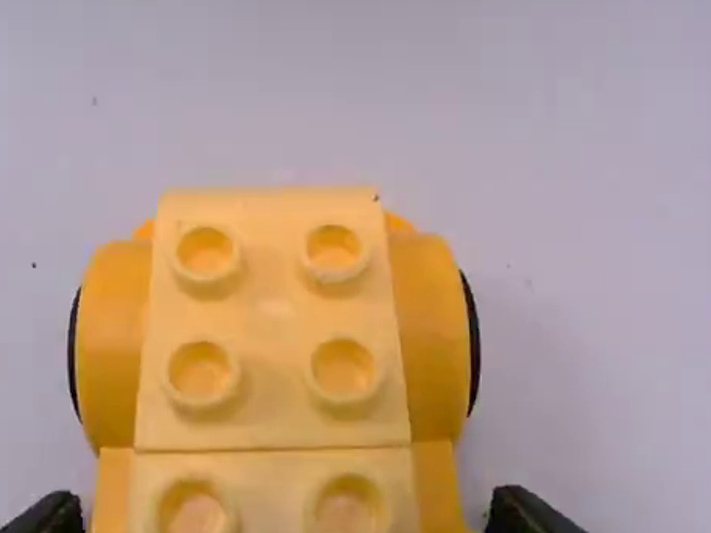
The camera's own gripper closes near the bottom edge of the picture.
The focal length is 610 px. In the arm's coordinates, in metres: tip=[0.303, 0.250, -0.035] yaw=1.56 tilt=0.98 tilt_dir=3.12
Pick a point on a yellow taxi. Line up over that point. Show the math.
Yellow taxi: pixel (275, 331)
Where the gripper would land: (288, 524)
Error right in the image ≈ -0.001 m
Error up in the image ≈ 0.016 m
Image right, in the arm's axes = (cos(yaw), sin(yaw)) = (cos(1.56), sin(1.56)) = (0.011, 1.000)
Image up, in the arm's axes = (-sin(yaw), cos(yaw)) = (-1.000, 0.011)
Move = error right · image right + error up · image up = -0.001 · (0.011, 1.000) + 0.016 · (-1.000, 0.011) = (-0.016, -0.001) m
Goal = tip + move = (0.303, 0.250) + (-0.016, -0.001) = (0.287, 0.249) m
Distance to move = √((-0.016)² + (-0.001)²) = 0.016 m
Lined up already (within 0.02 m)? 0.016 < 0.02, so yes
